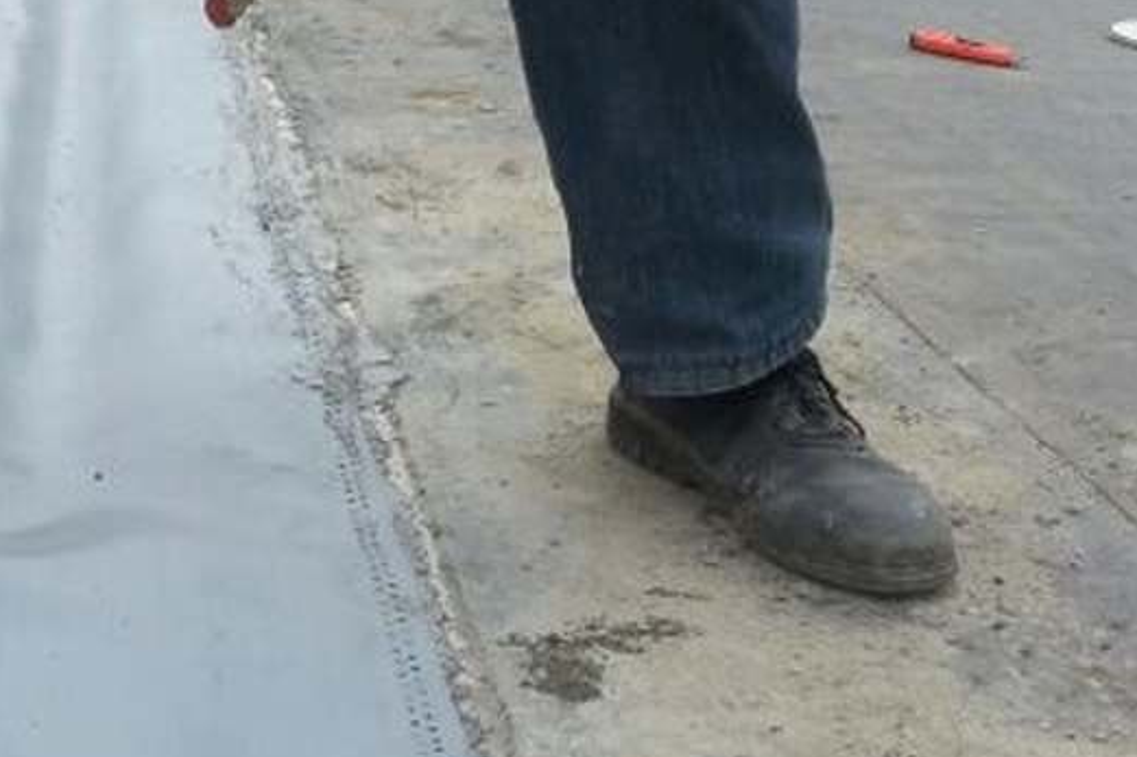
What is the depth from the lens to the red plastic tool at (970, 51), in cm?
345.1
